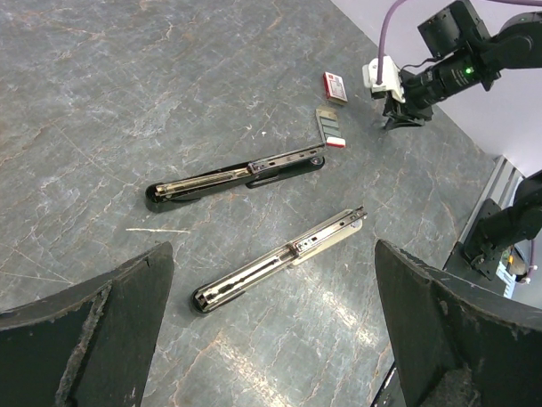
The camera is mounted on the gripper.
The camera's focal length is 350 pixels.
farther from viewpoint pixel 466,47 vs pixel 380,142:
Pixel 380,142
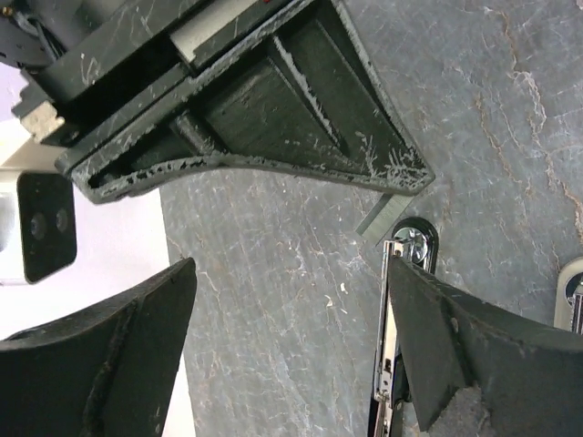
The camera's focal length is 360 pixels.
farther from viewpoint pixel 377,315 vs pixel 434,54:
Pixel 377,315
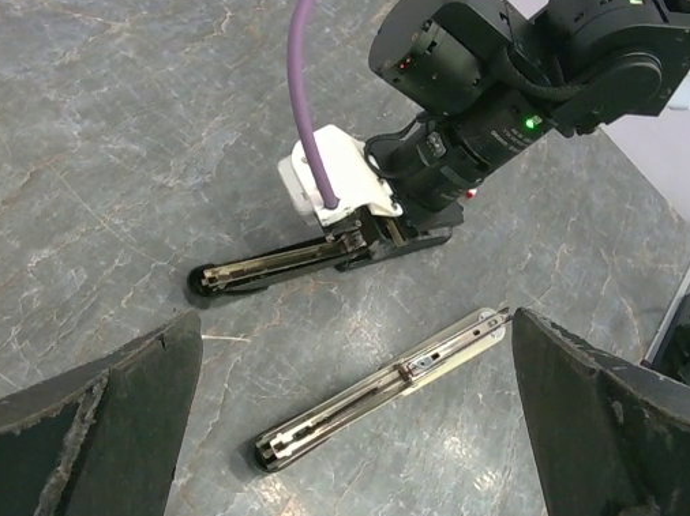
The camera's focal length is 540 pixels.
farther from viewpoint pixel 672,437 vs pixel 550,398:
Pixel 550,398
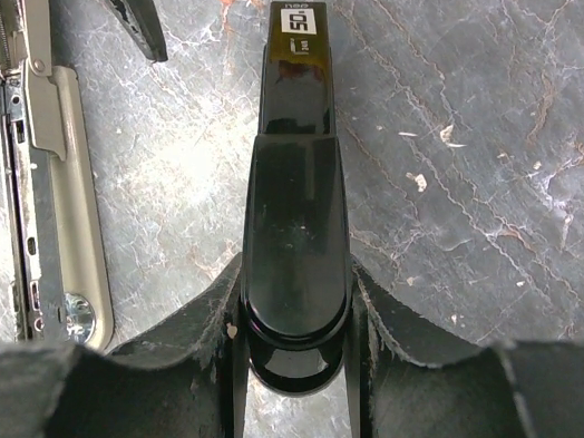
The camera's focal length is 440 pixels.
farther from viewpoint pixel 548,231 vs pixel 119,91:
Pixel 119,91
